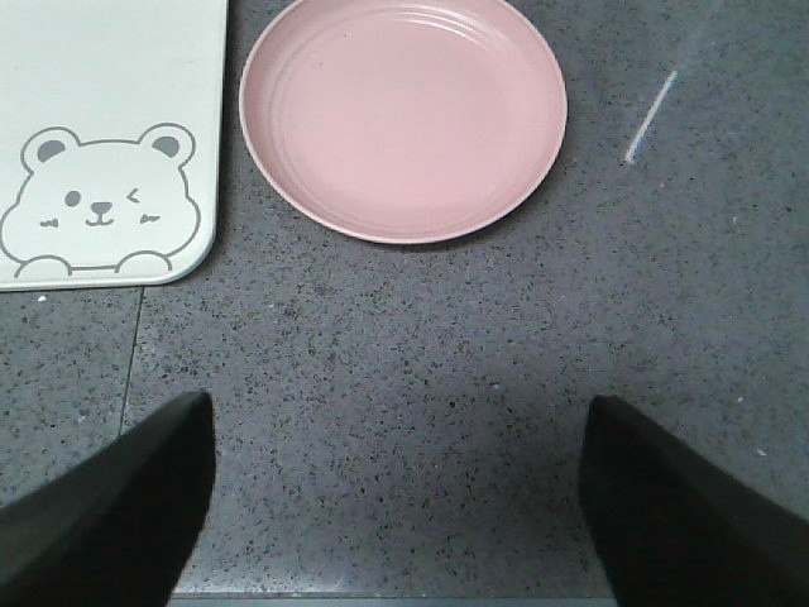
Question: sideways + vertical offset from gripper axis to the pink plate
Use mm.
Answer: 4 mm to the right, 25 mm up

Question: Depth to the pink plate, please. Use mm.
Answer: 400 mm

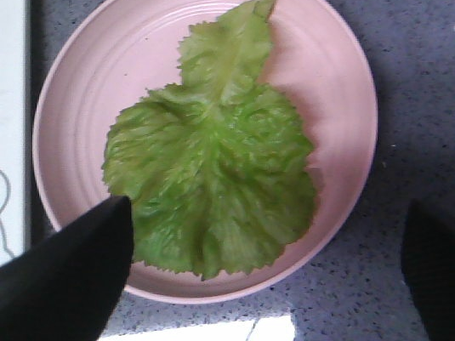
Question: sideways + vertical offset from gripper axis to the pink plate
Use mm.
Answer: 98 mm to the left, 14 mm up

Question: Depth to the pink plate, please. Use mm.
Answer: 277 mm

